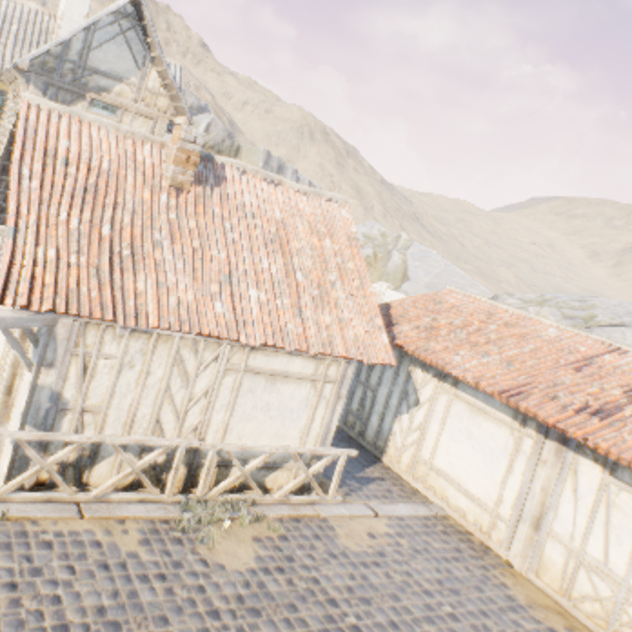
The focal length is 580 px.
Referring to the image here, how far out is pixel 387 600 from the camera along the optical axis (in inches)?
395

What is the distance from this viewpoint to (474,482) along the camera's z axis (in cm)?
1355

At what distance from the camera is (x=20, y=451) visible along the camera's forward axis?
28.5 feet

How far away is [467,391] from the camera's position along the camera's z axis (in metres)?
13.9

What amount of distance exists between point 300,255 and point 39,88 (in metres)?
8.83

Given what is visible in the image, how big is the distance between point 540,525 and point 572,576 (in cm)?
90

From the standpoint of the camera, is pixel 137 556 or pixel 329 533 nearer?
pixel 137 556

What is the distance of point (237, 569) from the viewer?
928 centimetres

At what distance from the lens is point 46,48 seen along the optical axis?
13.3 meters

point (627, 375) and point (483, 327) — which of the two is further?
point (483, 327)

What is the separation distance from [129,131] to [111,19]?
6520mm

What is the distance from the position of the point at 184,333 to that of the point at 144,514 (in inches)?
115

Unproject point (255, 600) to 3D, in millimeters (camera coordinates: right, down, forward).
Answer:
(-929, 3888, 8793)

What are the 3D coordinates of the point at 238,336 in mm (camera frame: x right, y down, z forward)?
(-1380, 314, 10126)

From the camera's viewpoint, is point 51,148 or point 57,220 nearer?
point 57,220

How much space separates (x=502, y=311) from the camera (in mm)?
16739

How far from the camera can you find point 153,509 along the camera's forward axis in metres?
9.82

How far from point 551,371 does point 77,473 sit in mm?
9572

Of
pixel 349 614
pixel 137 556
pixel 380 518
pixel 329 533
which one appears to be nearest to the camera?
pixel 137 556

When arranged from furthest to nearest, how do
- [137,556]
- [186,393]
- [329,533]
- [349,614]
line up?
[329,533] → [186,393] → [349,614] → [137,556]

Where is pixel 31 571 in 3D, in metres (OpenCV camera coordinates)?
(-3.68, 3.22, 7.61)

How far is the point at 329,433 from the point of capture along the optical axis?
39.9 feet

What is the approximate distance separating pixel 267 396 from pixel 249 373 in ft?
2.16
